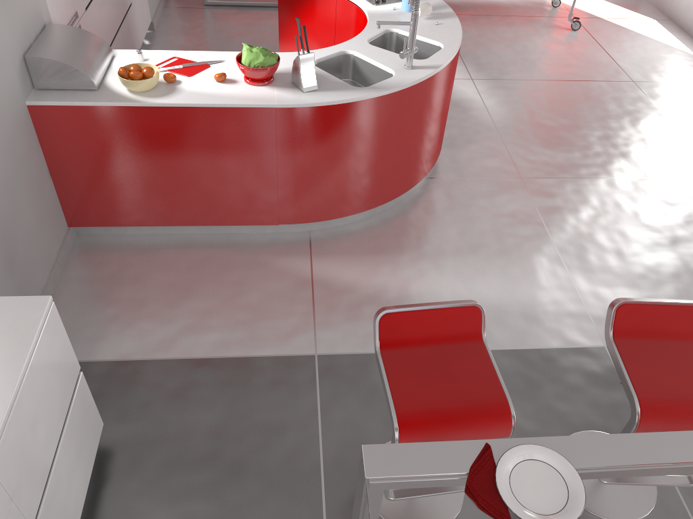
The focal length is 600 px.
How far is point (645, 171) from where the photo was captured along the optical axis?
436 centimetres

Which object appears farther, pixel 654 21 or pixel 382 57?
pixel 654 21

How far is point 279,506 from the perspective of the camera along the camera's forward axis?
240 cm

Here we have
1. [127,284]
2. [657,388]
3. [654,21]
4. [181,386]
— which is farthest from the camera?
[654,21]

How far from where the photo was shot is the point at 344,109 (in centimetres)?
312

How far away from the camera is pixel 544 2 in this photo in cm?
683

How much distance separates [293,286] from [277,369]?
571mm

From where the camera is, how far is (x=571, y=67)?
5582mm

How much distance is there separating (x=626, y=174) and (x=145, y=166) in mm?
3283

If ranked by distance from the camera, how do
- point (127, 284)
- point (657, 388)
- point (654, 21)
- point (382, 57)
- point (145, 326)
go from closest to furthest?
point (657, 388), point (145, 326), point (127, 284), point (382, 57), point (654, 21)

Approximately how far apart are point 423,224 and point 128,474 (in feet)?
7.22

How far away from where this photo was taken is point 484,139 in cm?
456

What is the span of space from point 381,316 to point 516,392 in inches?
45.5

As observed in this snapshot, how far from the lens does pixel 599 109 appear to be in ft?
16.5

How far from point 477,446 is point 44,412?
1.36 m

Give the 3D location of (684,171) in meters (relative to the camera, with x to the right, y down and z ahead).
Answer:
(2.47, -0.65, 4.39)

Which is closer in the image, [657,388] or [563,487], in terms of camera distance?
[563,487]

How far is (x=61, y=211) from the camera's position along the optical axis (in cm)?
334

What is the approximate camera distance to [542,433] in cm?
272

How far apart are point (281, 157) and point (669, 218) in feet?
8.51

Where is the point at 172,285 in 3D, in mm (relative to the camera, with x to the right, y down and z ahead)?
(-945, 142, 3267)

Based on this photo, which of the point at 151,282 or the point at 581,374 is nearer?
the point at 581,374

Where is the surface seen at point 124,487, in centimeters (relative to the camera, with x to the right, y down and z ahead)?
(-90, 92, 243)
